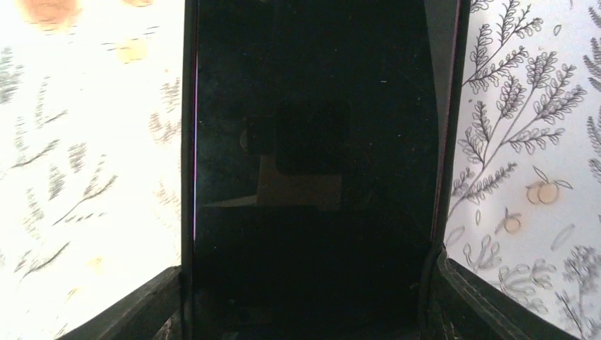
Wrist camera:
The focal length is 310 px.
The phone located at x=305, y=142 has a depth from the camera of 8 centimeters.
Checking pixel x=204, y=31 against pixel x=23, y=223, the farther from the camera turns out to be pixel x=23, y=223.
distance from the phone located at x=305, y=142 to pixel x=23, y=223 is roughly 15 centimeters
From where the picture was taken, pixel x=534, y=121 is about 13 centimeters away.
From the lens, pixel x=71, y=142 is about 14 centimeters away.
